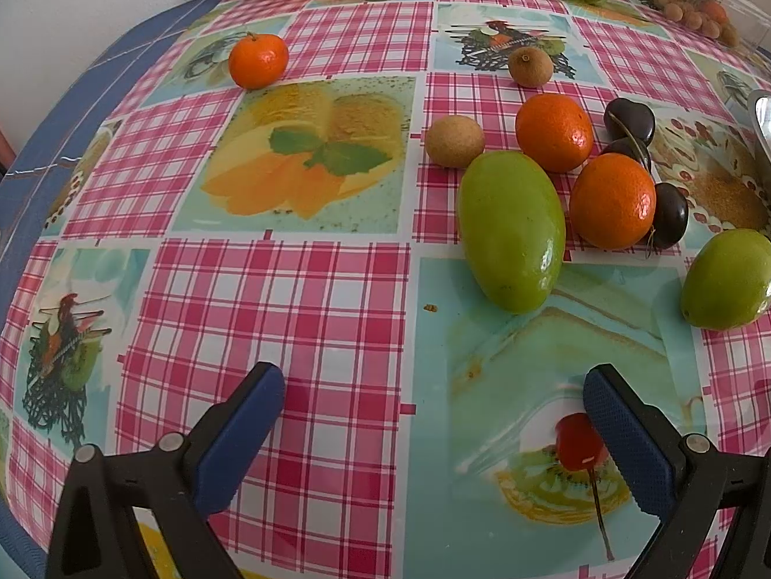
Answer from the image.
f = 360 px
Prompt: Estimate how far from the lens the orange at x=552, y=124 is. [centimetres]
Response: 13.2

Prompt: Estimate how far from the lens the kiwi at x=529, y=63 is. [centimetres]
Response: 16.8

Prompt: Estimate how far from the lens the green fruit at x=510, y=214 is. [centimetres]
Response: 10.4

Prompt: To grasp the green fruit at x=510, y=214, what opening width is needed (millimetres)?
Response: 33

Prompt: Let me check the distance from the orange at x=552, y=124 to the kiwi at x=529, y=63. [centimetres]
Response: 6.3

